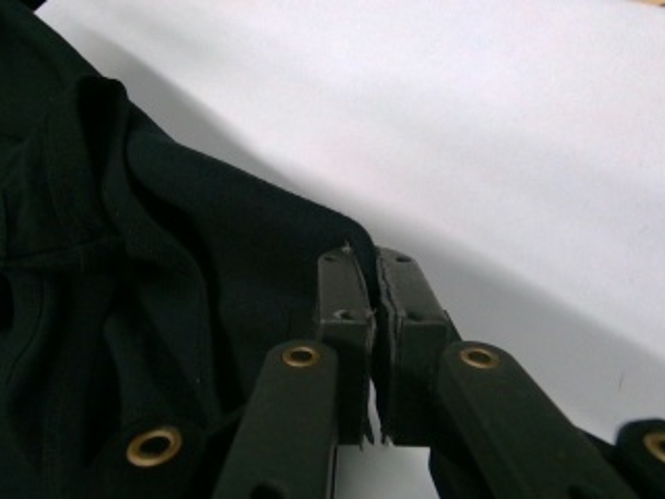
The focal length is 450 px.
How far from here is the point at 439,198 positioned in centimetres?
23.0

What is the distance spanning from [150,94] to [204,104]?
0.059m

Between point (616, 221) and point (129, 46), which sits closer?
point (616, 221)

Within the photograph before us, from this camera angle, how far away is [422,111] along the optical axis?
25.9cm

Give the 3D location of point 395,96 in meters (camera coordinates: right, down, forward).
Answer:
(0.037, -0.091, 0.270)

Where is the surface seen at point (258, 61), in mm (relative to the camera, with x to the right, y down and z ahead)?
(-54, -136, 324)

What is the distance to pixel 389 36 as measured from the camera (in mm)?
295

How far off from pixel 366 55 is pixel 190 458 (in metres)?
0.287

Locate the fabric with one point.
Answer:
(86, 258)

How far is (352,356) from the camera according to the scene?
80mm

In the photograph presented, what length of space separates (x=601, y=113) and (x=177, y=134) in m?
0.257

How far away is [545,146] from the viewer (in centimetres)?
22.6

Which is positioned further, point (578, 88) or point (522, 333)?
point (578, 88)

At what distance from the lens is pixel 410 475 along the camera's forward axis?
0.583 ft

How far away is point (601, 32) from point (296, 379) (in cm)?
27.2

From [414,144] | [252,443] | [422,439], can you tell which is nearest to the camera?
[252,443]

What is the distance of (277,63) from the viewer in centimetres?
31.6

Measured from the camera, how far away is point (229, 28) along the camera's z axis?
35.4 centimetres
